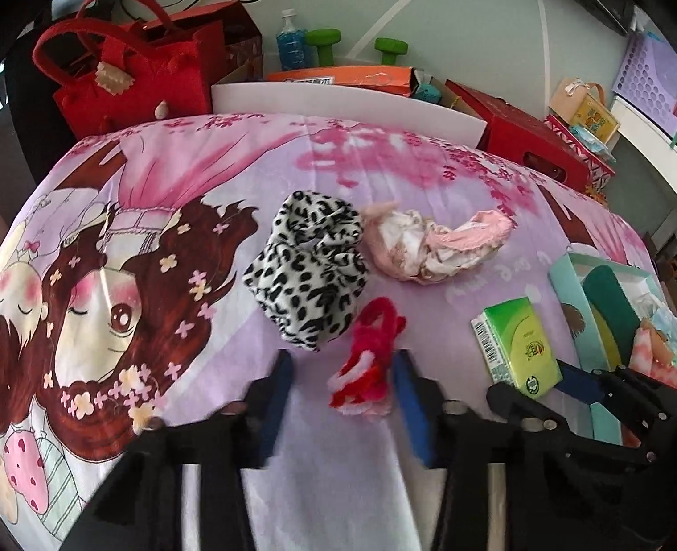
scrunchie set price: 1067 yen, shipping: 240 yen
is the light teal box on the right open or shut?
open
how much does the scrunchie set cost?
1067 yen
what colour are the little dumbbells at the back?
green
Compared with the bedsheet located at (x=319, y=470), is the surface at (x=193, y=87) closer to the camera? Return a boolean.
false
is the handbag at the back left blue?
no, it's red
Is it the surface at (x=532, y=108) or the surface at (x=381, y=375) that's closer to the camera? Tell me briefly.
That's the surface at (x=381, y=375).
